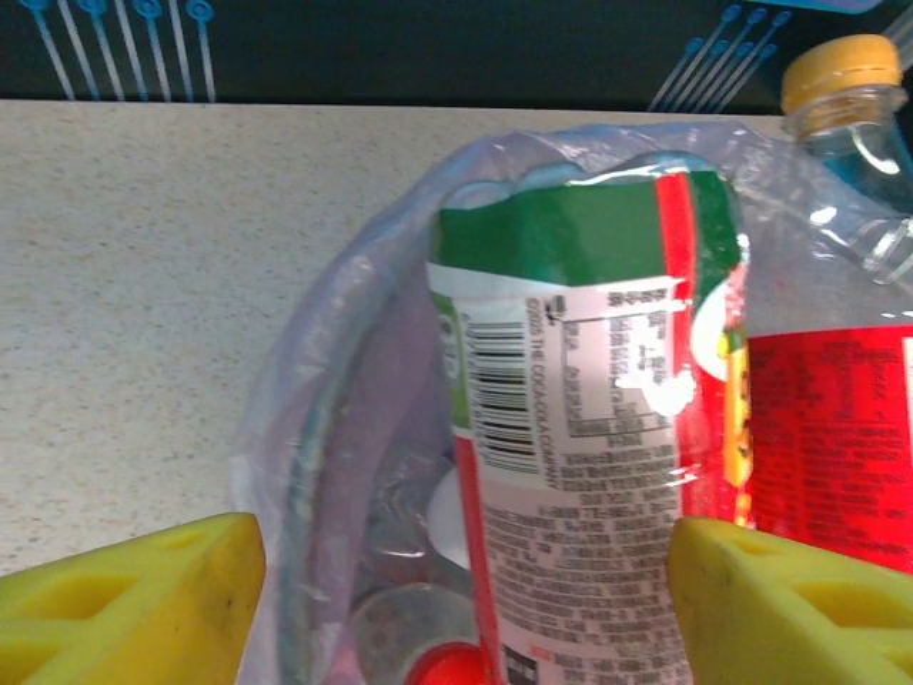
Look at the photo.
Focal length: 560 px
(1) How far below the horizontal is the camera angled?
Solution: around 60°
